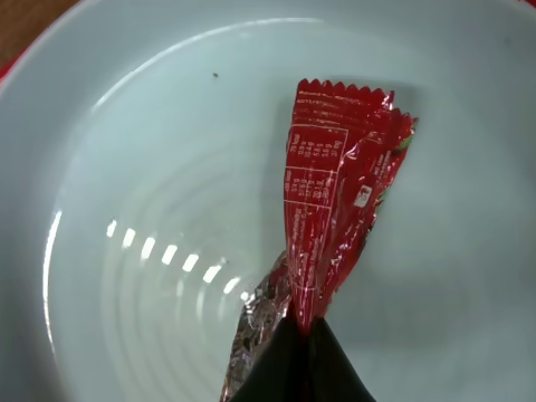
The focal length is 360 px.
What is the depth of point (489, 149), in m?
0.096
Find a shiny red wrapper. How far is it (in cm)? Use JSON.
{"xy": [348, 133], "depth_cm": 8.8}
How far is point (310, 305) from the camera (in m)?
0.085
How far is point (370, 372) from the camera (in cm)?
10.3
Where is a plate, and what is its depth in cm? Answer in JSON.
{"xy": [116, 228], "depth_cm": 11.2}
